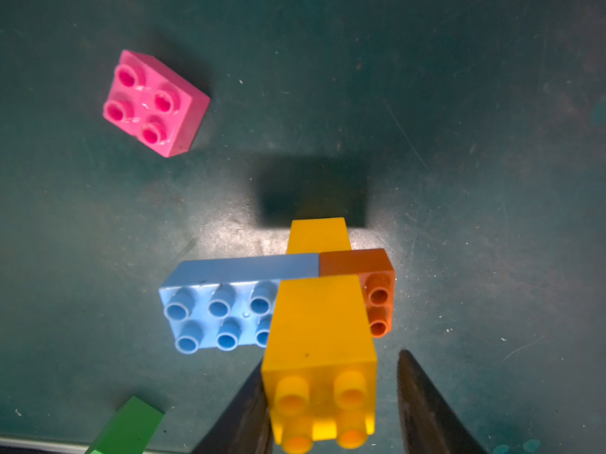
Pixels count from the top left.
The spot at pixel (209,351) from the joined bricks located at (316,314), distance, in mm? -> roughly 164 mm
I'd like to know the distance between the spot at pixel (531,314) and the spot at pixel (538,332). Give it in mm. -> roughly 19 mm
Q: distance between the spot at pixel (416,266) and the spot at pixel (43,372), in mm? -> roughly 312 mm
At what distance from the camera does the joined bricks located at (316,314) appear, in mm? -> roughly 84 mm
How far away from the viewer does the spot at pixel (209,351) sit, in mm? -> roughly 213 mm
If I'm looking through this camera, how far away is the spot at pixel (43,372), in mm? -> roughly 240 mm
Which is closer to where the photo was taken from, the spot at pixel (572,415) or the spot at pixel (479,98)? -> the spot at pixel (479,98)
